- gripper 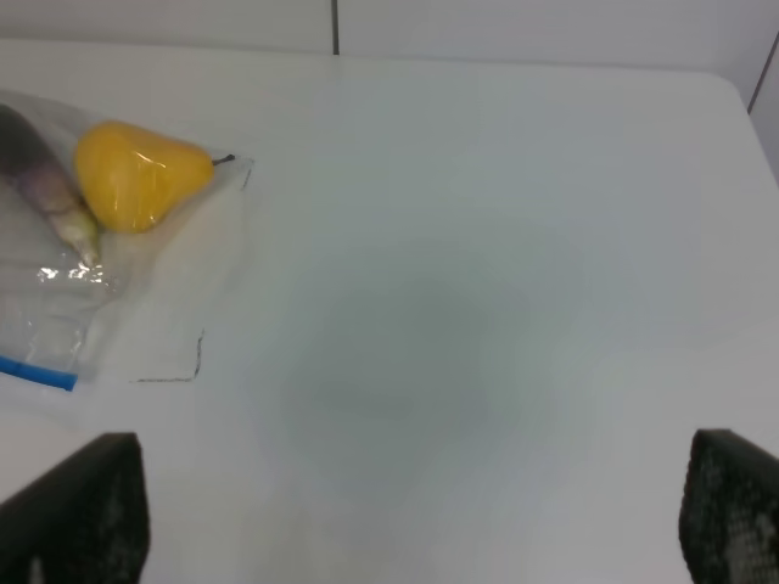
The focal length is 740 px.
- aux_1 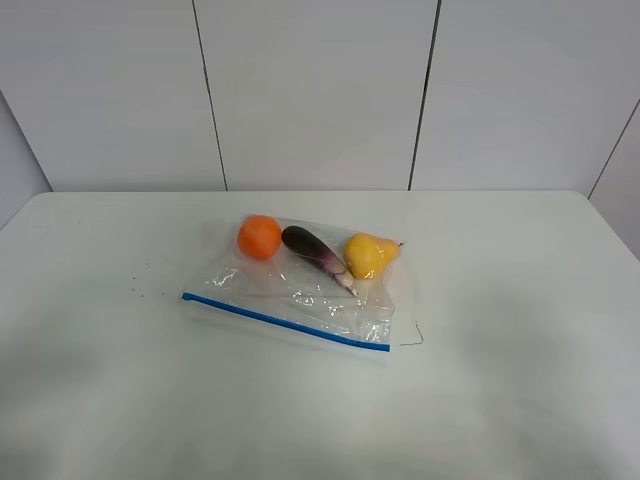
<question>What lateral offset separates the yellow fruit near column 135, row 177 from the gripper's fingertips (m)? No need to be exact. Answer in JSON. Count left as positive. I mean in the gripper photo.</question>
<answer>{"left_m": 0.16}</answer>
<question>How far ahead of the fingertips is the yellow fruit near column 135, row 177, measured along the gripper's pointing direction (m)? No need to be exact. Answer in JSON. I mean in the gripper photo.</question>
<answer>{"estimate_m": 0.40}</answer>
